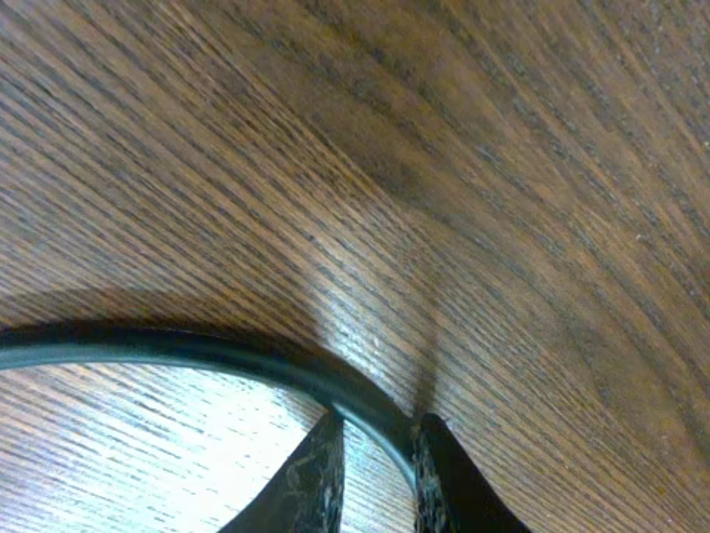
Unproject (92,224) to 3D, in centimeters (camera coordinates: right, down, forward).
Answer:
(-3.8, -0.6, 7.2)

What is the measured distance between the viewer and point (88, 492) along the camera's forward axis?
9.7cm

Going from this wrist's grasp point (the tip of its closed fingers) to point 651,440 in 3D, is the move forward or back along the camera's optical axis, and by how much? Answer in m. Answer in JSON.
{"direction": "forward", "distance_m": 0.019}

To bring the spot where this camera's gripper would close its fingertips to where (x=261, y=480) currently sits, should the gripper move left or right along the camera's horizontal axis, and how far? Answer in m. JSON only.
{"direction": "left", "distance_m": 0.026}

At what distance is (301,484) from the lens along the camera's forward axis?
0.065m

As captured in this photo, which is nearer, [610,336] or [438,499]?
[438,499]

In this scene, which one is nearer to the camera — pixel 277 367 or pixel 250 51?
pixel 250 51

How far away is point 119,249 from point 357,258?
0.036m

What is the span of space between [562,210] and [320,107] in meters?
0.044

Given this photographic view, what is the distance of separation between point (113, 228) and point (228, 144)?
0.84 inches

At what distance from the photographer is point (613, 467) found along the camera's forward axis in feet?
0.385

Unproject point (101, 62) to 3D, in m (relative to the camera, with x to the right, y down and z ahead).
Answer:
(-0.032, -0.026, 0.062)

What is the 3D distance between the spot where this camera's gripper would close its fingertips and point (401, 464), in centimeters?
1.2

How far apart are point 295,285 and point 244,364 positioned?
18 mm

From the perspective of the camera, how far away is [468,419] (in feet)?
0.333

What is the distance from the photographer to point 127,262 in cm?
7.5

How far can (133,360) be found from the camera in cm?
8.3

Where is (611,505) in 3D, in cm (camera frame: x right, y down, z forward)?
(7.0, 6.6, 12.6)

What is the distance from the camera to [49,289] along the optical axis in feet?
0.249

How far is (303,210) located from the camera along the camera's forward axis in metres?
0.075

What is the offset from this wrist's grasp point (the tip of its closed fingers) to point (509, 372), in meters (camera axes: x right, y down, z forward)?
(0.026, -0.012, 0.002)

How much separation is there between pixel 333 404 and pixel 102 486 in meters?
0.048

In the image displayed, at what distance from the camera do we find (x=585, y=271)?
0.087m

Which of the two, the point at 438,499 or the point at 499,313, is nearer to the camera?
the point at 438,499

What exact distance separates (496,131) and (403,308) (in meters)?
0.034
